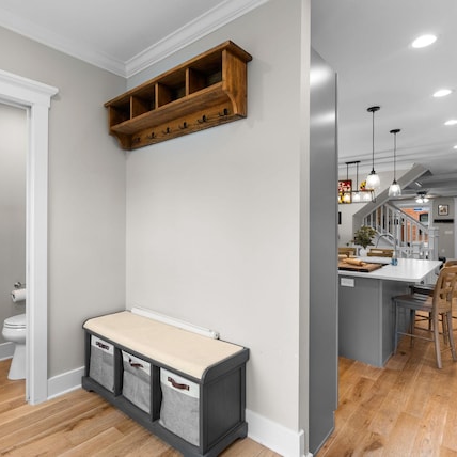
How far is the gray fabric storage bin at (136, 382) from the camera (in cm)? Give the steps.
Edges: (123, 351), (148, 413)
Actual span ≈ 42.0 cm
Apparent span = √((148 - 123)² + (413 - 351)²) = 67 px
Focal length ≈ 330 px
Depth = focal length × actual span / apparent span = 330 × 42.0 / 67 = 206.9 cm
